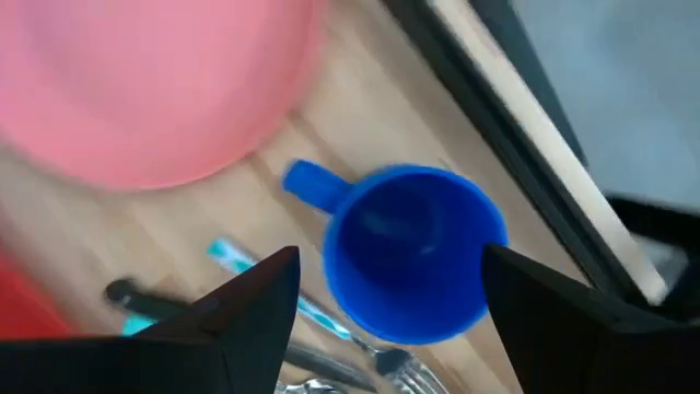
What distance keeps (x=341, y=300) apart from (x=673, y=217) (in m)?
0.255

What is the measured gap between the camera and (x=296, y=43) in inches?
9.15

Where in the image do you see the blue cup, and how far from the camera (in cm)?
(410,252), 25.1 cm

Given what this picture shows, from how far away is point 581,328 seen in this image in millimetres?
64

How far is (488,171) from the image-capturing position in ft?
0.816

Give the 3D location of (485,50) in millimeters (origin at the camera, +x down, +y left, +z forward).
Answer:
(-94, -84, 228)

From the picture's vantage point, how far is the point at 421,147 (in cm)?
24.7

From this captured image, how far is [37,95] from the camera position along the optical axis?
242 millimetres

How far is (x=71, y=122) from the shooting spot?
0.801 ft

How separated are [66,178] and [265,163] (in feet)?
0.471

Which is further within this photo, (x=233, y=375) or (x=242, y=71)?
(x=242, y=71)

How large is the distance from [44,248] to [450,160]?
0.301 meters

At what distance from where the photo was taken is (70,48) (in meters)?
0.237

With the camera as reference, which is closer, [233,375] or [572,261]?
[233,375]

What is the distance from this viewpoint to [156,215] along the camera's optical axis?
0.253m

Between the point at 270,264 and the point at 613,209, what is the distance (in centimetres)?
25.7

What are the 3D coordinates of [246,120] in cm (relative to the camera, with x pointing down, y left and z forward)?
(-5.2, 7.5, 24.4)
